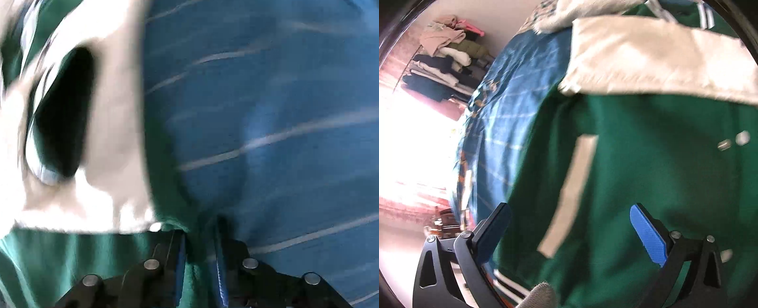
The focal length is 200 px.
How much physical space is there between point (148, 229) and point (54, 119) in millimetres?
105

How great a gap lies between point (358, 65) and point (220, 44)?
0.283ft

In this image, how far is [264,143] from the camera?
99mm

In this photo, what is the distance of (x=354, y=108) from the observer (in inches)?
3.21

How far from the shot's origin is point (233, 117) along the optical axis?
0.11 meters

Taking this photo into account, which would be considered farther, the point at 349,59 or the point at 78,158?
the point at 78,158

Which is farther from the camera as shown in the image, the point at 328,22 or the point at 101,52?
the point at 101,52

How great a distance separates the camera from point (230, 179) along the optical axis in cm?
10.4

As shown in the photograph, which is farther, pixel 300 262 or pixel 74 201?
pixel 74 201

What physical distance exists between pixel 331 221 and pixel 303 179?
0.093 ft

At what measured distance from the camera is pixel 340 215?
8.0cm

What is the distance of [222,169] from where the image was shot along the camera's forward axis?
10.6 centimetres

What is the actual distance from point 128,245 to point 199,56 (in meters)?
0.13

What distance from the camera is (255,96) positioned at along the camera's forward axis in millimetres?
103

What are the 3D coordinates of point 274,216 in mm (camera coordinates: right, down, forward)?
(43, 32, 93)

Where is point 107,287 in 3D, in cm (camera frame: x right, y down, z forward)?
(-3.4, 5.3, 6.4)

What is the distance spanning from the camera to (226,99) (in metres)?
0.11

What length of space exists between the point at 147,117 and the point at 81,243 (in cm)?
11.1

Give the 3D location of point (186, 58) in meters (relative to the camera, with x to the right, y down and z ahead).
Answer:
(-0.002, -0.060, 0.117)

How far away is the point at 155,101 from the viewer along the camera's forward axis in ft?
0.40
